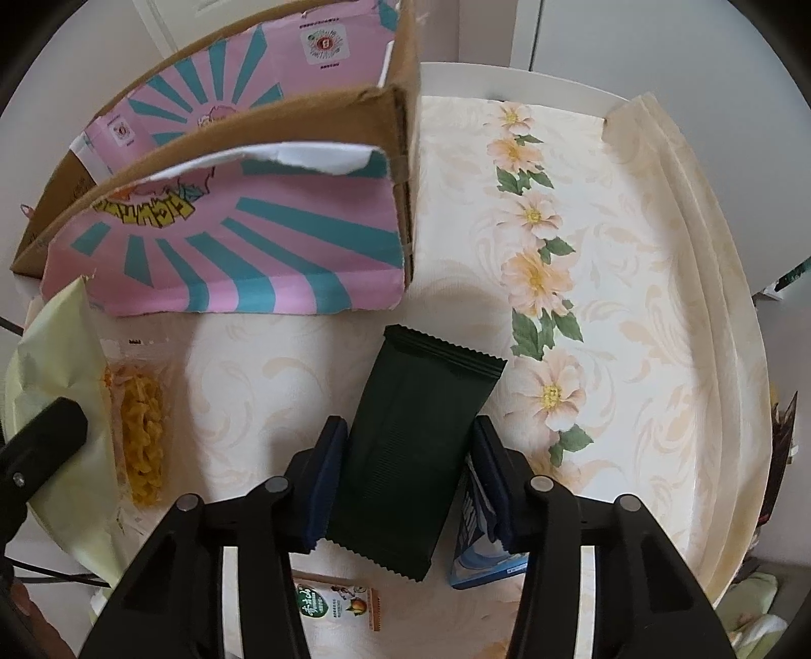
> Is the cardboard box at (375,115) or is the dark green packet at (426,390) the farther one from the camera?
My answer is the dark green packet.
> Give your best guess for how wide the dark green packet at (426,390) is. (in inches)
1.7 in wide.
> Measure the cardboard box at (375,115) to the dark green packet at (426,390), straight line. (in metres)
0.092 m or so.
